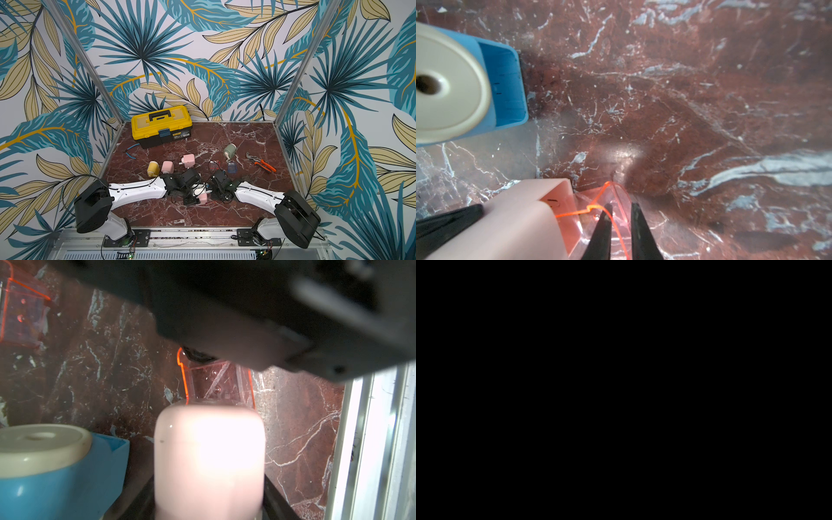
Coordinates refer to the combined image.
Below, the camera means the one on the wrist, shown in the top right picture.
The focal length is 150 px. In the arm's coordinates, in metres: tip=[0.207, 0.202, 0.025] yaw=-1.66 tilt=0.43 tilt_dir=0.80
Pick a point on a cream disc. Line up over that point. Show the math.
Cream disc: pixel (461, 85)
Spot straight below the gripper: (629, 194)
Offset right in the picture ≈ -0.075 m
Offset up in the picture ≈ 0.073 m
Picture right, in the arm's axes = (cos(yaw), sin(yaw)) = (cos(-1.66), sin(-1.66)) = (-0.089, -0.996)
Picture up, in the arm's axes = (-sin(yaw), cos(yaw)) = (0.996, -0.089)
Move = offset right × picture right + offset up × picture up = -0.075 × (-0.089, -0.996) + 0.073 × (0.996, -0.089) = (0.079, 0.068) m
Target = tip + move = (0.207, 0.202) + (0.079, 0.068) = (0.286, 0.270) m
Length of the move = √(0.079² + 0.068²) = 0.104 m
Lined up to begin with (within 0.02 m)? 0.104 ≥ 0.02, so no
